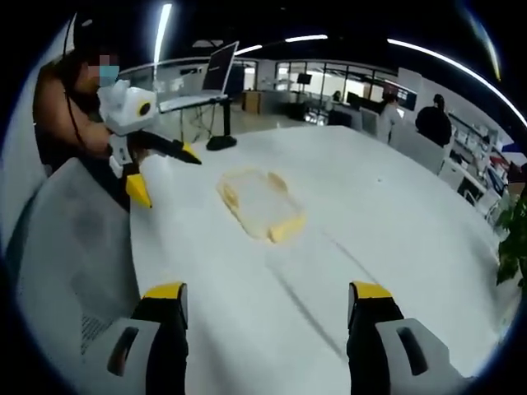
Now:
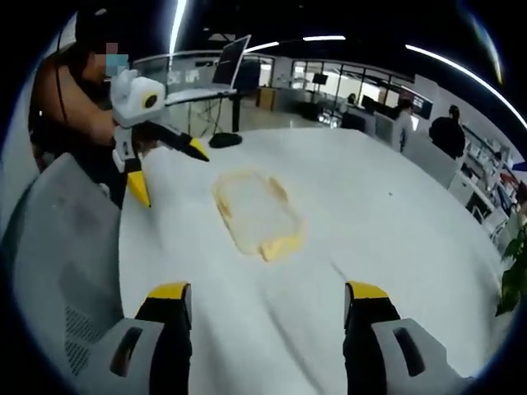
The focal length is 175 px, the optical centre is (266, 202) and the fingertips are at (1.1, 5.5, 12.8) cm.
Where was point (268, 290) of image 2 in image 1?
[279, 268]
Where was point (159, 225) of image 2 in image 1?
[165, 222]
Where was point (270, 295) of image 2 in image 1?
[282, 272]
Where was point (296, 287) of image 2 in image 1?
[304, 264]
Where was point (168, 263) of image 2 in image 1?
[180, 255]
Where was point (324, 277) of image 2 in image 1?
[329, 255]
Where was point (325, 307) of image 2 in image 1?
[333, 280]
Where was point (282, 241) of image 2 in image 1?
[287, 226]
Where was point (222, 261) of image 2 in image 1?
[234, 246]
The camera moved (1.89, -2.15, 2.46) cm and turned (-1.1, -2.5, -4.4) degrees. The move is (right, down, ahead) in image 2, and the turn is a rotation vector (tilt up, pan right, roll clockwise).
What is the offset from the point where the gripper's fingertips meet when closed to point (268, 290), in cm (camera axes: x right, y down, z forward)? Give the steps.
In image 1: (279, 268)
Lens distortion: too large to triangulate
Depth ≈ 18.7 cm
Right of the camera ≈ 0.2 cm
Down from the camera ≈ 10.4 cm
From the fingertips = (right, down, depth) - fingertips = (0.2, 10.4, 18.7) - (1.1, 5.5, 12.8) = (-0.9, 4.9, 5.9) cm
Would the fingertips close on that exact spot? no
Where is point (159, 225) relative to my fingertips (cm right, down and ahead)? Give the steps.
In image 1: (165, 222)
Lens distortion: too large to triangulate
Depth ≈ 24.0 cm
Right of the camera ≈ -17.1 cm
Down from the camera ≈ 3.7 cm
From the fingertips = (right, down, depth) - fingertips = (-17.1, 3.7, 24.0) - (1.1, 5.5, 12.8) = (-18.2, -1.8, 11.2) cm
Would the fingertips close on that exact spot? no
